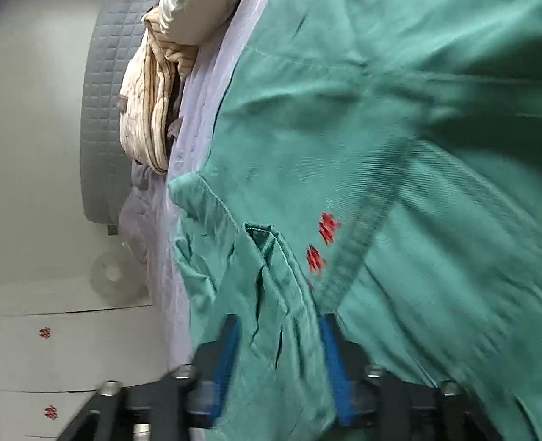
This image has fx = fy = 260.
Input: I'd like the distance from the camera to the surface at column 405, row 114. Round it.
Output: 9 cm
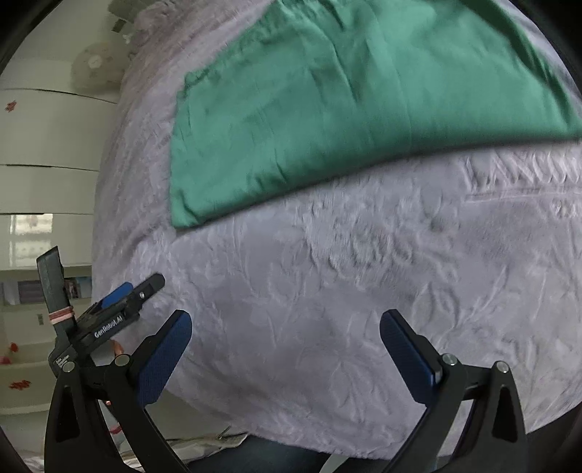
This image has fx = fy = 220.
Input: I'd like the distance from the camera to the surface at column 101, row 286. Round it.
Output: 53 cm
